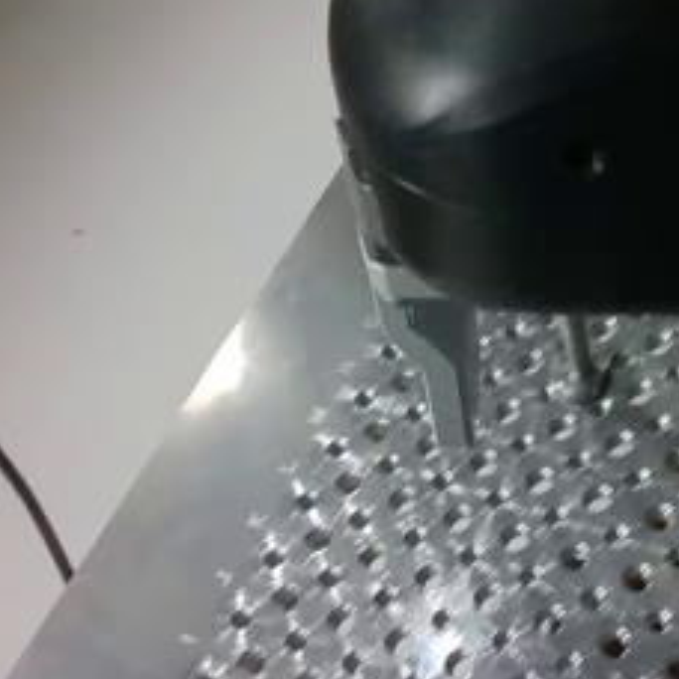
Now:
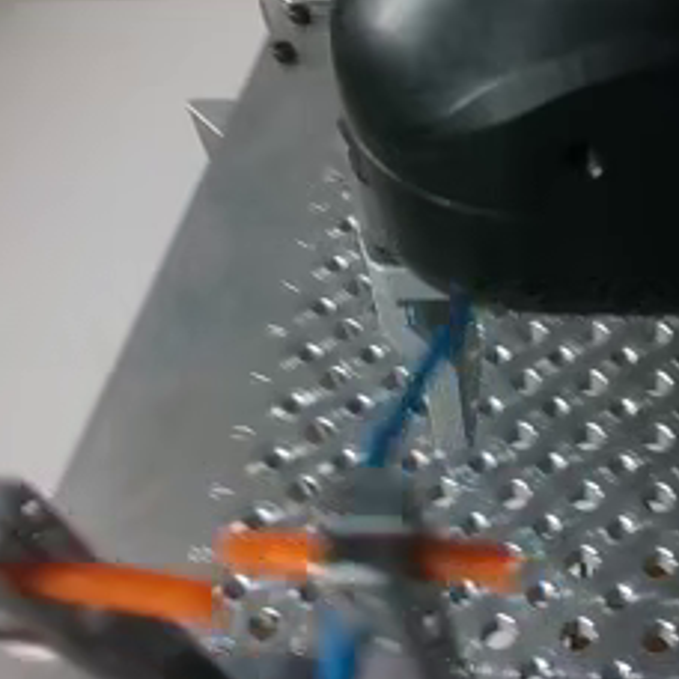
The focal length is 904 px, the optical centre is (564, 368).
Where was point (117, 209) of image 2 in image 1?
out of view
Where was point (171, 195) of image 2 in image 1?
out of view
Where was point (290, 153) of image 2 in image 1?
out of view
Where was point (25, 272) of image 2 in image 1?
out of view
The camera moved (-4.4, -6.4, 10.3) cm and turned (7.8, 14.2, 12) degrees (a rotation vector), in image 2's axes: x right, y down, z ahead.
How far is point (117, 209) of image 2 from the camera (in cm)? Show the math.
Match in image 1: out of view, so can't triangulate
Depth ≈ 35.9 cm
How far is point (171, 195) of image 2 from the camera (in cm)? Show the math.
Match in image 1: out of view, so can't triangulate
Depth ≈ 36.3 cm
